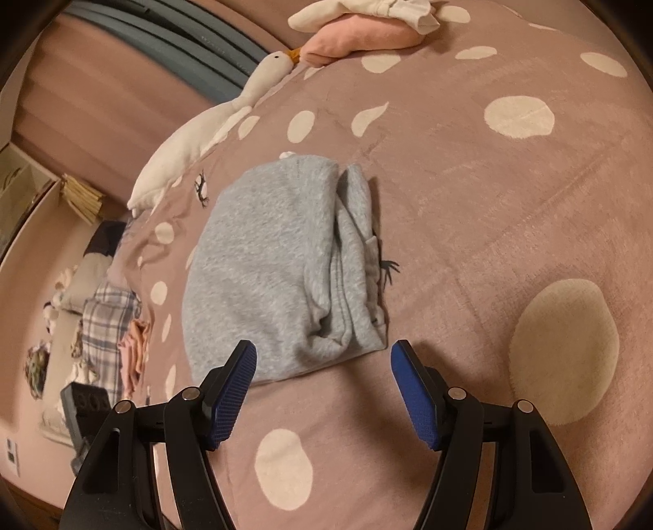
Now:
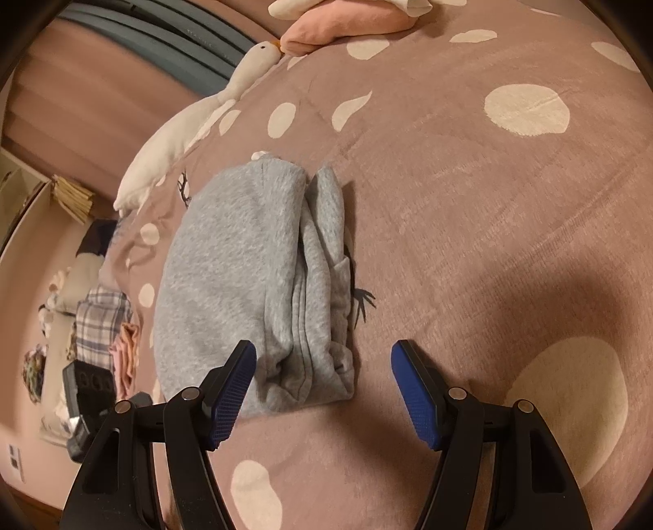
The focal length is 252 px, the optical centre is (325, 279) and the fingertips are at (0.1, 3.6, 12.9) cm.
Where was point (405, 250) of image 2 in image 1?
[423, 228]
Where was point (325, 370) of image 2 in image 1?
[363, 322]
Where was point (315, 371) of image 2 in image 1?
[354, 323]
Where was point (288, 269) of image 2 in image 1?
[327, 243]
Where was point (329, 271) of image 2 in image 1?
[362, 244]
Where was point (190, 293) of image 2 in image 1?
[224, 273]
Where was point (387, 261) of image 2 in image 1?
[409, 237]
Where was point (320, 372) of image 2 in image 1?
[359, 323]
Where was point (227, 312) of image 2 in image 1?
[266, 284]
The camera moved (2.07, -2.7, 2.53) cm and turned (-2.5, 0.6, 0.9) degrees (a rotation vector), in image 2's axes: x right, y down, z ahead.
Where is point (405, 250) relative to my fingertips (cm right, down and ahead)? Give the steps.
Match in image 1: (423, 228)
Lens distortion: too large to triangulate
Depth by eye ≈ 13.4 cm
Right of the camera ≈ 4.4 cm
Down from the camera ≈ -1.6 cm
Offset = (right, down, depth) - fingertips = (4.4, -1.6, 13.4) - (0.1, 3.6, 12.9) = (4.3, -5.2, 0.5) cm
Between the fingers? no
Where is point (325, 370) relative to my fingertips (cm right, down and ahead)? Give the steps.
Match in image 1: (363, 322)
Lens distortion: small
Without the rotation = (363, 322) rotated by (2.5, -0.6, -0.9) degrees = (361, 310)
Shift in y = 310 - 370 = -60 px
Pixels from centre = 310 - 279 = 31 px
Depth = (focal length × move down - pixels from centre × move ahead) / shift = (252 × (-2.7) - 31 × 2.53) / (-60) = (-680.4 - 78.43) / (-60) = -758.83 / (-60) = 12.6 cm
Right of the camera ≈ 0.0 cm
Down from the camera ≈ 4.8 cm
Offset = (right, down, depth) - fingertips = (0.0, 4.8, 12.6) - (0.1, 3.6, 12.9) = (-0.1, 1.2, -0.3) cm
Between the fingers? yes
